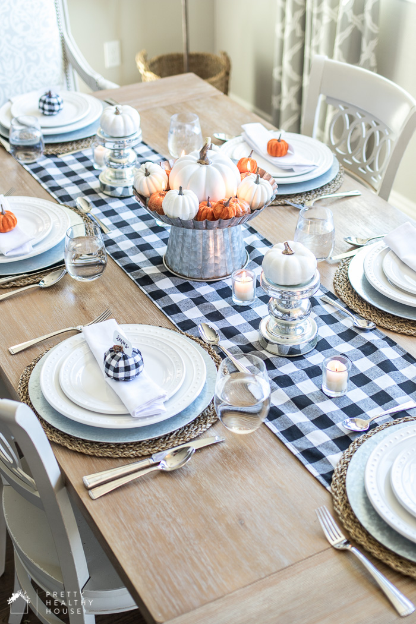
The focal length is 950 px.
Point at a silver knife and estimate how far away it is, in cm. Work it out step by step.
Pixel: (142, 463)
Edge pixels: (84, 483), (223, 438)
Apparent span = √((223 - 84)² + (483 - 438)²) = 146 px
Real span ≈ 23.4 cm
Distance from the camera = focal length · real span / apparent span = 950 · 23.4 / 146 = 152.3 cm
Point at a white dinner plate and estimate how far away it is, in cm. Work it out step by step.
Pixel: (126, 419)
Edge pixels: (42, 392), (204, 369)
Apparent span = √((204 - 42)² + (392 - 369)²) = 164 px
Real span ≈ 28.3 cm
Distance from the camera = focal length · real span / apparent span = 950 · 28.3 / 164 = 163.9 cm
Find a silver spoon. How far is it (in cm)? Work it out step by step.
Pixel: (164, 465)
Edge pixels: (90, 495), (194, 451)
Apparent span = √((194 - 90)² + (495 - 451)²) = 113 px
Real span ≈ 18.1 cm
Distance from the camera = focal length · real span / apparent span = 950 · 18.1 / 113 = 152.2 cm
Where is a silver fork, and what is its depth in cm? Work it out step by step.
Pixel: (56, 333)
Edge pixels: (10, 350), (110, 314)
Apparent span = √((110 - 10)² + (350 - 314)²) = 106 px
Real span ≈ 19.8 cm
Distance from the camera = focal length · real span / apparent span = 950 · 19.8 / 106 = 177.5 cm
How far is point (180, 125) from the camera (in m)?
2.303
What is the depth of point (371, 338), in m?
1.777
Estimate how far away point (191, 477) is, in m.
1.521
